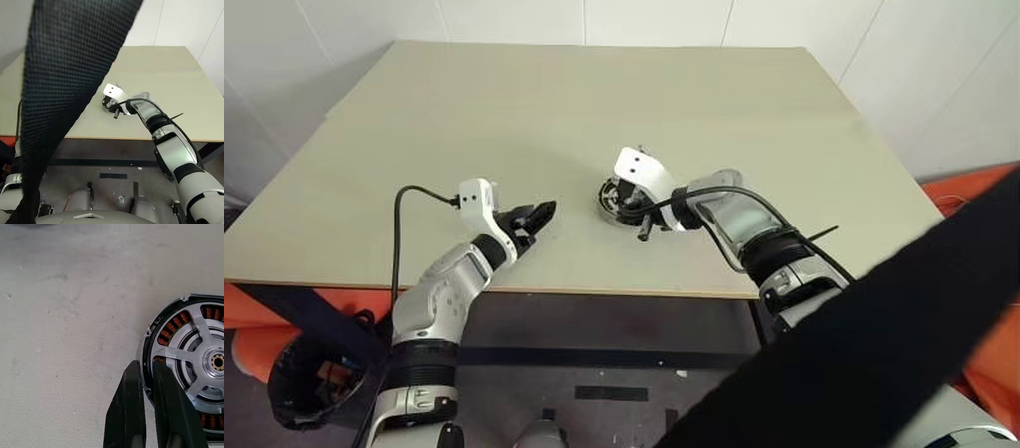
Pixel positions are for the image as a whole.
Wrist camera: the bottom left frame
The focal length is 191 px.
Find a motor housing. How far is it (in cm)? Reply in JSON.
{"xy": [175, 326], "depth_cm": 11.1}
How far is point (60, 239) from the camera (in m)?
0.175
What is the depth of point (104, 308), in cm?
15.8
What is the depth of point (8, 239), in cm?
17.1
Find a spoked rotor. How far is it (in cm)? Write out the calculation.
Pixel: (219, 363)
Edges: (208, 435), (211, 296)
Size in pixels = √((211 - 208)² + (435 - 296)²) = 139 px
Real size ≈ 7.6 cm
Depth = focal length · real size / size in pixels = 191 · 7.6 / 139 = 10.4 cm
